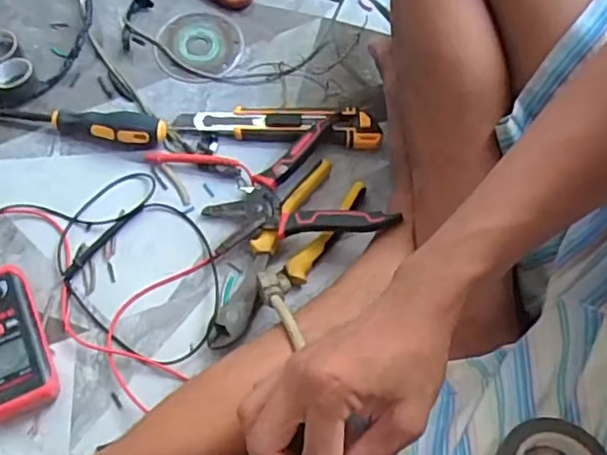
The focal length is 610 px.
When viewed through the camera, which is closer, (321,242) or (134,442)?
(134,442)

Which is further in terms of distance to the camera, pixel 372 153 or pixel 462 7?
pixel 372 153

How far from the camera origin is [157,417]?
1.291 ft

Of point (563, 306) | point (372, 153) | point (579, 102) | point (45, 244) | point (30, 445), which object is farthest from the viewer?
point (372, 153)

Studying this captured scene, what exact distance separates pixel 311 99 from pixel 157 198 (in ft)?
0.613

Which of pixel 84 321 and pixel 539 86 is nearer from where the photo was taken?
pixel 539 86

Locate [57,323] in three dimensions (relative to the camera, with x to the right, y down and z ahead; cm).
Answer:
(-21.1, 8.2, 50.9)

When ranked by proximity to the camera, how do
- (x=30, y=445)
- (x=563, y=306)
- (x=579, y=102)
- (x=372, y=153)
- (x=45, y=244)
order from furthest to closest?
(x=372, y=153)
(x=45, y=244)
(x=30, y=445)
(x=563, y=306)
(x=579, y=102)

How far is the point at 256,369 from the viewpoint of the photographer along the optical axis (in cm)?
40.1

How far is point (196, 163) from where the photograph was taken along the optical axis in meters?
0.571

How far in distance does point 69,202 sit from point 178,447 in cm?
28.3

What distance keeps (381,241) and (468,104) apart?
0.417 feet

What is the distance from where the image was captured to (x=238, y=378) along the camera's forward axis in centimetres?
40.1

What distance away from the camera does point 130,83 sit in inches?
23.90

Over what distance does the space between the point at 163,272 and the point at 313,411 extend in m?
0.262

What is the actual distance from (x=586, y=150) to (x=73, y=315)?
0.407 meters

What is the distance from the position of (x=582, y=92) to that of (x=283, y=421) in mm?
251

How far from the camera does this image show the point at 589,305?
407 mm

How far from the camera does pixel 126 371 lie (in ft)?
1.613

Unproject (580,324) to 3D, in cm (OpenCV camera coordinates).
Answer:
(17.7, 6.2, 40.5)

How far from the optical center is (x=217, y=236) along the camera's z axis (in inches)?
21.68

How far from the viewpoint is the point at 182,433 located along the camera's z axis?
1.235 ft

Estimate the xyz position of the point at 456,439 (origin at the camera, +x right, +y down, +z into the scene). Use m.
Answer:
(0.091, 0.127, 0.373)
